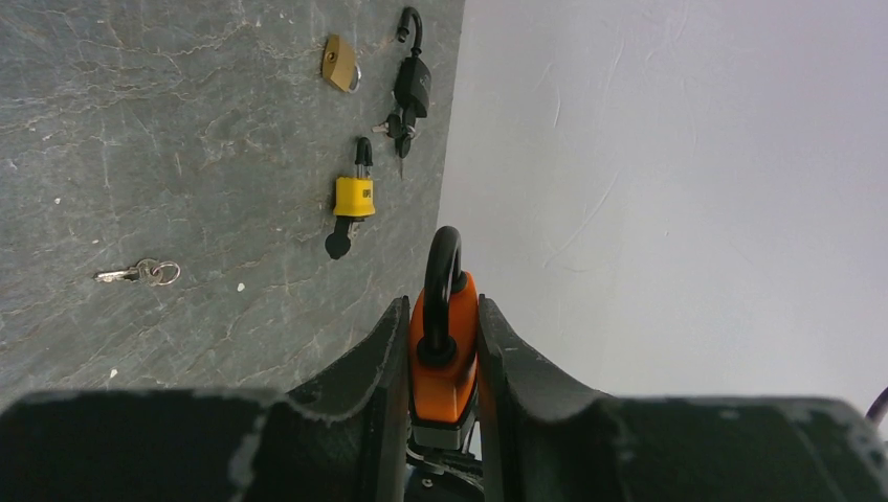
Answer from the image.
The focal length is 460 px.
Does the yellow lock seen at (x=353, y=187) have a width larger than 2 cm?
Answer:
yes
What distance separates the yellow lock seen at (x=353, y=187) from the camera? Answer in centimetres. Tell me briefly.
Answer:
From the lens, the yellow lock seen at (x=353, y=187) is about 41.5 cm away.
